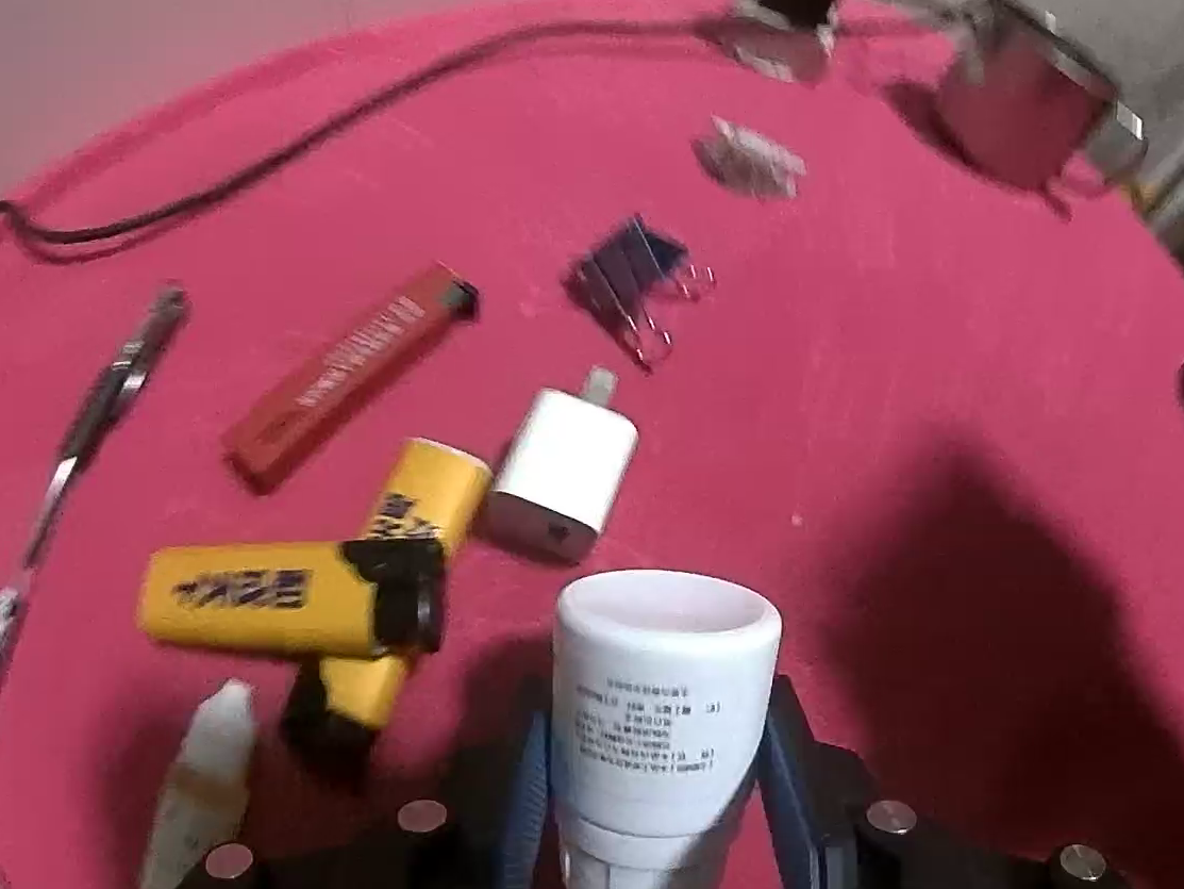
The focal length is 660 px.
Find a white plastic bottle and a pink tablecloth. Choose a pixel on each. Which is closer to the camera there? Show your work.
White plastic bottle: pixel (661, 694), depth: about 8.9 cm
Pink tablecloth: pixel (873, 503), depth: about 19.4 cm
Depths: 8.9 < 19.4
Closer: white plastic bottle
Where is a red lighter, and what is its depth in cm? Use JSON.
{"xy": [352, 359], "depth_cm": 15.3}
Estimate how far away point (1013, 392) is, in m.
0.229
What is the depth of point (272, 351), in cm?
16.1
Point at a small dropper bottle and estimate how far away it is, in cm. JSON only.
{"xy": [198, 779], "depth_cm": 10.9}
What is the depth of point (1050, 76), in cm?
21.5
